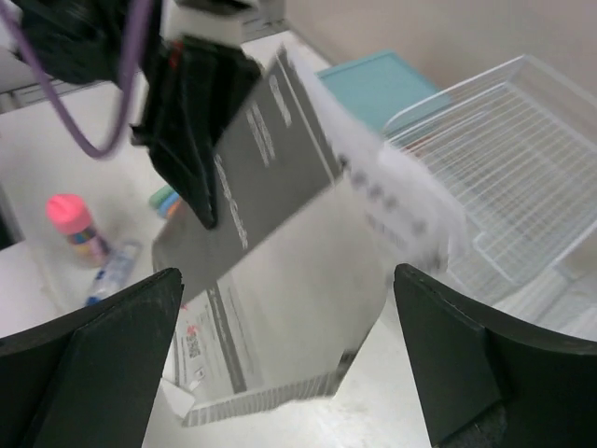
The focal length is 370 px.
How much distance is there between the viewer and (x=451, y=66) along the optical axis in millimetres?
661

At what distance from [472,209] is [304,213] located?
0.58m

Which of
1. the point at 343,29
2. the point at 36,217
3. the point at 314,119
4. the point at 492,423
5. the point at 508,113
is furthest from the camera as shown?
the point at 343,29

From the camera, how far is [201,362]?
307 millimetres

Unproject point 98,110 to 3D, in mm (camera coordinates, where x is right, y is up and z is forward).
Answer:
(-381, 218, 688)

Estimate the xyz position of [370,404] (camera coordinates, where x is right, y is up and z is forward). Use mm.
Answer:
(92, -233, 479)

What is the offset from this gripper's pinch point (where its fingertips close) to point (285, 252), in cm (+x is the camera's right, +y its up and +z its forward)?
(-0.3, 0.4, 6.3)

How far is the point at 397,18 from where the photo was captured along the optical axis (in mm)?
704

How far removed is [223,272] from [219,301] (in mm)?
24

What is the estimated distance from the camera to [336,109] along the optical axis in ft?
0.60

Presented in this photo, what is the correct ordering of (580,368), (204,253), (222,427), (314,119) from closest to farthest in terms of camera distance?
(580,368), (314,119), (204,253), (222,427)

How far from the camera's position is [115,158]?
0.64m

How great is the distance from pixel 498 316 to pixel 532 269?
640mm

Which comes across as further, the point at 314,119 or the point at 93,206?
the point at 93,206

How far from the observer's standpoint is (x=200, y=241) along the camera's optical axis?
0.969 ft

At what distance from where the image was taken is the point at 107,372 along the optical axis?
0.09 meters

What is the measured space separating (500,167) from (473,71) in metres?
0.17

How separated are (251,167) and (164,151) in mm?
94

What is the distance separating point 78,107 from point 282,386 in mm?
694

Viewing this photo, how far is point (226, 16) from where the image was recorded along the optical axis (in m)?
0.24

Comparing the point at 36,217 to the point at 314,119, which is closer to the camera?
the point at 314,119

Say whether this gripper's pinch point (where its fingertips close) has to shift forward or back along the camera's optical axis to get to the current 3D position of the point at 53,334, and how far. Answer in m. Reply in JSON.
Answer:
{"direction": "back", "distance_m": 0.068}

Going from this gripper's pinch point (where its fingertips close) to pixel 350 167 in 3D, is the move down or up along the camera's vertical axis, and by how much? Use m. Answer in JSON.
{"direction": "up", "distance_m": 0.047}

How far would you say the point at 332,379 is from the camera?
18.8cm

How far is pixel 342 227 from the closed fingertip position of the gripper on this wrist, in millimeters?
43

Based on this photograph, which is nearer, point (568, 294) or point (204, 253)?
point (204, 253)

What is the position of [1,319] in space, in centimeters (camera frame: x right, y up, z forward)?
(-38.6, -12.0, 47.1)
